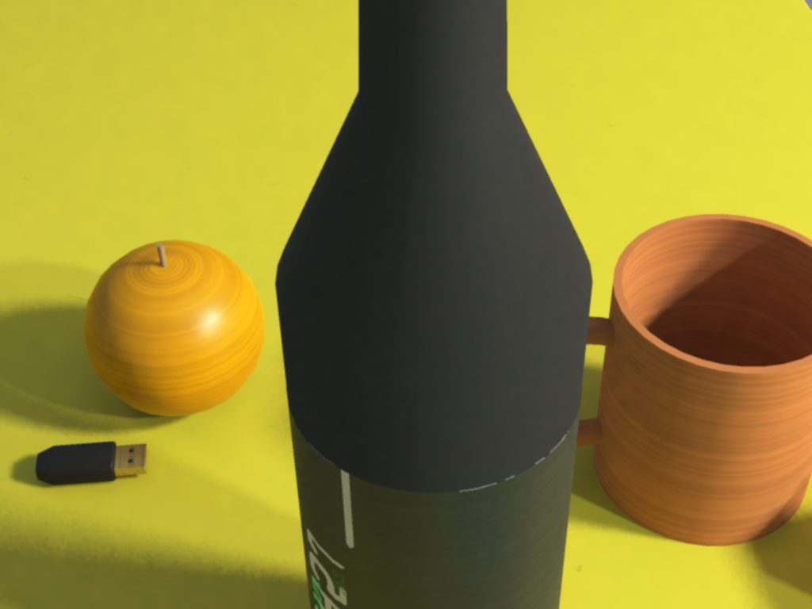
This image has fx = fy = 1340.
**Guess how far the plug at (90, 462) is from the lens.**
~0.511 meters.

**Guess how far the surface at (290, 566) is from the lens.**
~0.486 meters.

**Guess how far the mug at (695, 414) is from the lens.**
~0.447 meters.

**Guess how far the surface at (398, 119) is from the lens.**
~0.274 meters.

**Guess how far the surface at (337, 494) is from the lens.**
~0.332 meters.

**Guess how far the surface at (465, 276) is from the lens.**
~0.286 meters.

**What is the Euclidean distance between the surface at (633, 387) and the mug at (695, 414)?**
~0.024 meters.

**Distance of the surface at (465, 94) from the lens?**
~0.270 meters.

